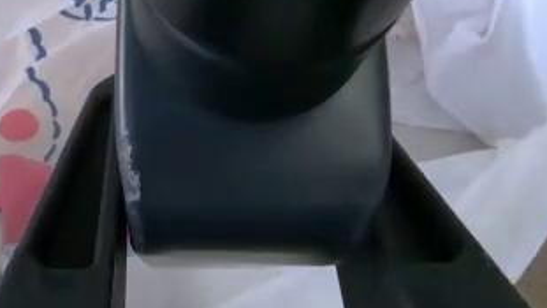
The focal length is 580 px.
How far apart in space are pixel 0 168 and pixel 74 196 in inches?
6.12

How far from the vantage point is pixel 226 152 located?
8.0 cm

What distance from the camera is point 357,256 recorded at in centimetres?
10.0

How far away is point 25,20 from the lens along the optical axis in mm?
212

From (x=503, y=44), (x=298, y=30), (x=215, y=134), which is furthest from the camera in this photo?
(x=503, y=44)

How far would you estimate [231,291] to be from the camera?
207mm

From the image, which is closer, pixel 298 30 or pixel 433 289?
pixel 298 30

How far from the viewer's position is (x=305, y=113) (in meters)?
0.082

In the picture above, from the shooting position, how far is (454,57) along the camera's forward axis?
27.4 centimetres

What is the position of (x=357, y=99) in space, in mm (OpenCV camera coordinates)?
(12, -8, 84)

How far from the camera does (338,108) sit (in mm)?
83

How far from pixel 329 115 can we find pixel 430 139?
20.4 cm

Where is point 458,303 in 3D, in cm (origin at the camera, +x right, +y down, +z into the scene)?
(2.4, 2.0, 8.4)

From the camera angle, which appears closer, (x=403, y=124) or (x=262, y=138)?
(x=262, y=138)

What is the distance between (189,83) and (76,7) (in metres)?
0.173

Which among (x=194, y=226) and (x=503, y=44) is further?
(x=503, y=44)

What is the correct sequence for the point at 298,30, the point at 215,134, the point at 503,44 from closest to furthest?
the point at 298,30, the point at 215,134, the point at 503,44

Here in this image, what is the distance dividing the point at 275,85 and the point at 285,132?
0.048 ft

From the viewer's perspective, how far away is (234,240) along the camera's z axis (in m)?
0.085

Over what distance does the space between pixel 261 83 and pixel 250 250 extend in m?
0.030

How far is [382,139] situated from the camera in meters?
0.086

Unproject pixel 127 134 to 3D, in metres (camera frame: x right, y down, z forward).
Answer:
(-0.020, -0.003, 0.079)

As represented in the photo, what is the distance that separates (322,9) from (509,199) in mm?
189
